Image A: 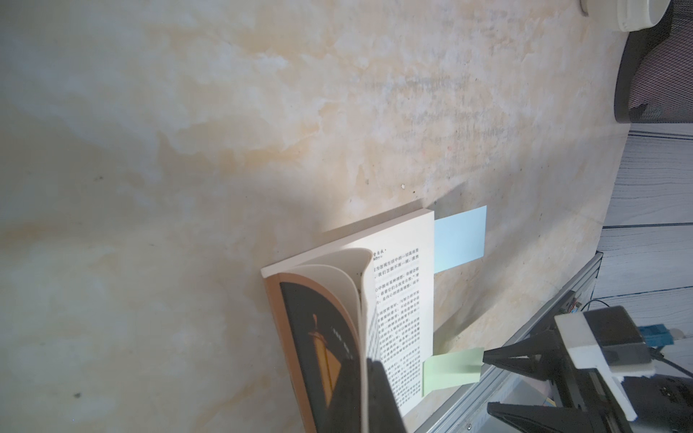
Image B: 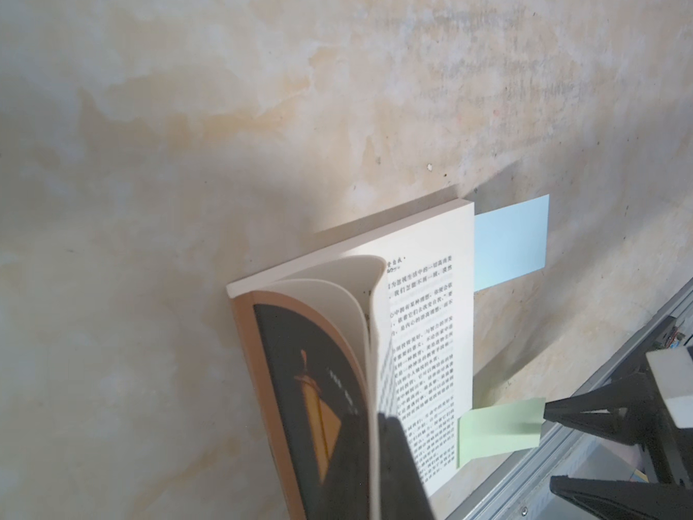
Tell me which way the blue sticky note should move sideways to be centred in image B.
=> left
